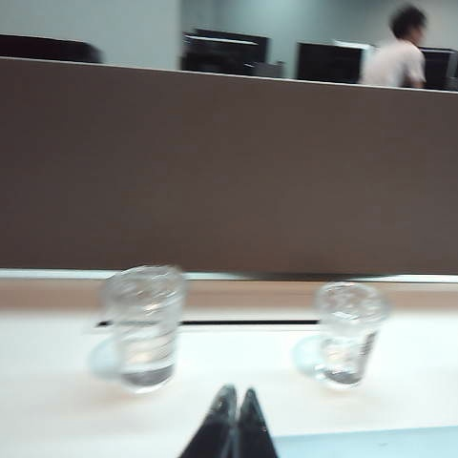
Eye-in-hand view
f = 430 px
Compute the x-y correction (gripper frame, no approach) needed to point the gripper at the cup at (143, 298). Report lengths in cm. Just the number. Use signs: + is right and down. -14.5, 21.6
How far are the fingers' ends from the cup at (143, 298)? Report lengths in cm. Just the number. 40.7
